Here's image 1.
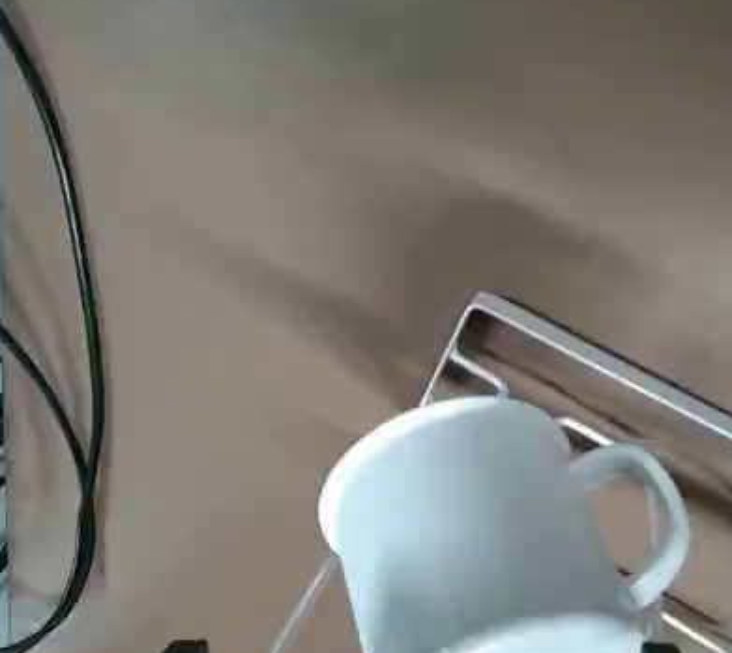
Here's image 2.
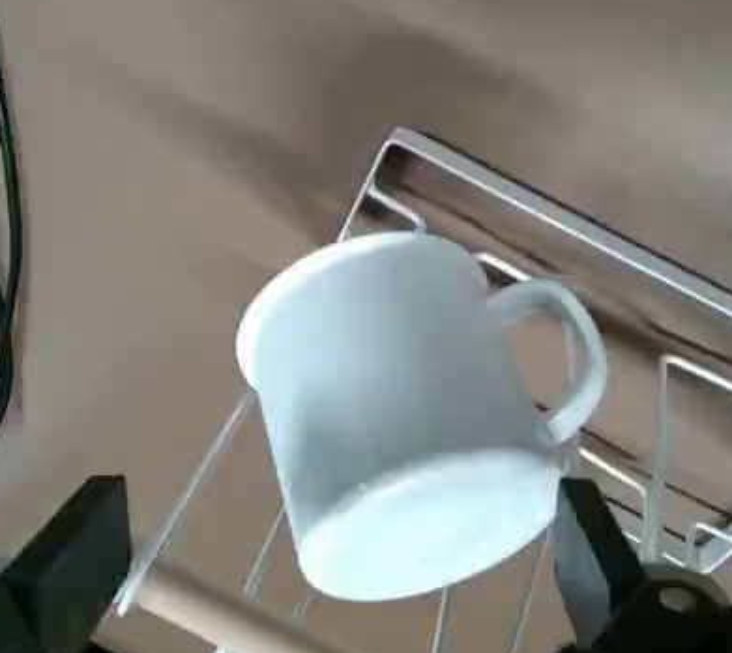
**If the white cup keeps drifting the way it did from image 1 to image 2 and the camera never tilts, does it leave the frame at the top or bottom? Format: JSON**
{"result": "top"}

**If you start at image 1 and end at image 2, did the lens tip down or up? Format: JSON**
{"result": "down"}

